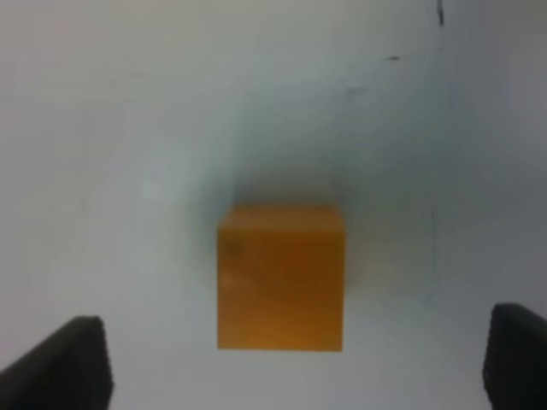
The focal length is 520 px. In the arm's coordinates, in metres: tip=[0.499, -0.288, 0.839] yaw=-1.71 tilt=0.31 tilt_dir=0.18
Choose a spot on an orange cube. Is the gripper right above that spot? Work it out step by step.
Orange cube: pixel (281, 277)
Going straight down, the gripper lands at: (291, 289)
Offset right in the picture ~ -0.003 m
Offset up in the picture ~ 0.004 m
Picture right, in the arm's axes = (cos(yaw), sin(yaw)) = (cos(-1.71), sin(-1.71)) = (-0.139, -0.990)
Picture up, in the arm's axes = (-sin(yaw), cos(yaw)) = (0.990, -0.139)
Move = offset right * picture right + offset up * picture up = -0.003 * (-0.139, -0.990) + 0.004 * (0.990, -0.139) = (0.004, 0.002) m
Target = tip + move = (0.499, -0.288) + (0.004, 0.002) = (0.503, -0.286) m
Length of the move = sqrt(0.004**2 + 0.002**2) = 0.004 m
Lined up (within 0.02 m)? 0.004 < 0.02, so yes
